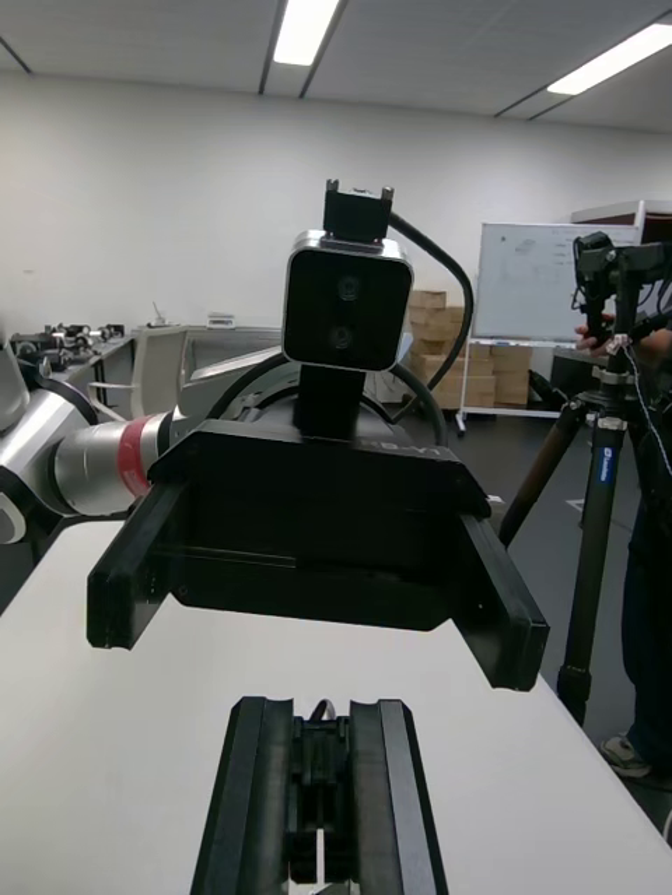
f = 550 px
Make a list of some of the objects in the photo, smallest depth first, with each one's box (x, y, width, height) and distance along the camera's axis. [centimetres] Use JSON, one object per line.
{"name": "black camera tripod", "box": [500, 234, 171, 492], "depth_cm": 93.6}
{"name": "whiteboard", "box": [472, 224, 168, 119], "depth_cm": 440.8}
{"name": "brown cardboard box", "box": [469, 344, 24, 18], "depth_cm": 489.1}
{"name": "brown cardboard box", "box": [491, 347, 41, 25], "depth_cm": 498.1}
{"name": "brown cardboard box", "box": [496, 371, 33, 35], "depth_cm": 504.2}
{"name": "brown cardboard box", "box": [410, 291, 37, 18], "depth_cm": 507.0}
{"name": "brown cardboard box", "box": [409, 306, 54, 25], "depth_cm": 511.1}
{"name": "brown cardboard box", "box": [412, 322, 47, 23], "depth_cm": 512.8}
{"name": "brown cardboard box", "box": [410, 338, 42, 17], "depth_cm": 520.4}

